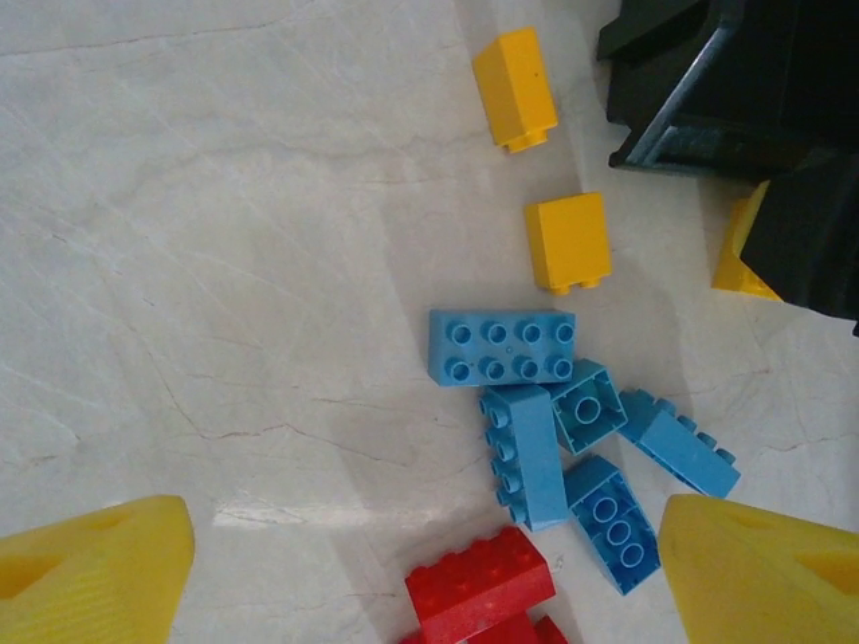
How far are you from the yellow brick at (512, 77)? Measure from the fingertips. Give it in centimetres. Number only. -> 17.4
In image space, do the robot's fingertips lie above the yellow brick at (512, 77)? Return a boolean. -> False
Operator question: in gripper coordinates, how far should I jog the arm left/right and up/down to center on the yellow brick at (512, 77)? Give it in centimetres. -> right: 3.5, up: 6.9
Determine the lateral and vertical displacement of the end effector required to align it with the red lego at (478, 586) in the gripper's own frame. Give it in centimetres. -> right: 2.5, down: 13.8
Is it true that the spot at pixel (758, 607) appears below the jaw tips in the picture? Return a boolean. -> True
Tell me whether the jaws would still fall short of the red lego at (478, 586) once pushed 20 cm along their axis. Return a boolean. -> False
